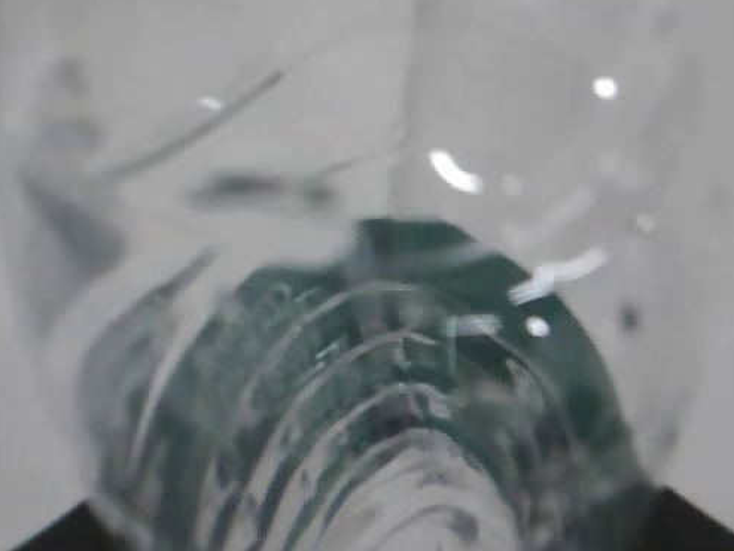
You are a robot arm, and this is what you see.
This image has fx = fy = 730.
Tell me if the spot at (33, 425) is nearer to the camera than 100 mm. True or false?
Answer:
False
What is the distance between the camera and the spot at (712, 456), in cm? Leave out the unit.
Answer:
38.7
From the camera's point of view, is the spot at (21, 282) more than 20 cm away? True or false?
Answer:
True
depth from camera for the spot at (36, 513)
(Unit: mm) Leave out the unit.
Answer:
309
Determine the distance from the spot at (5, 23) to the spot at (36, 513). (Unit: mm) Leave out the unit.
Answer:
200
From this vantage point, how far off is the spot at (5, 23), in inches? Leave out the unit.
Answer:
11.7
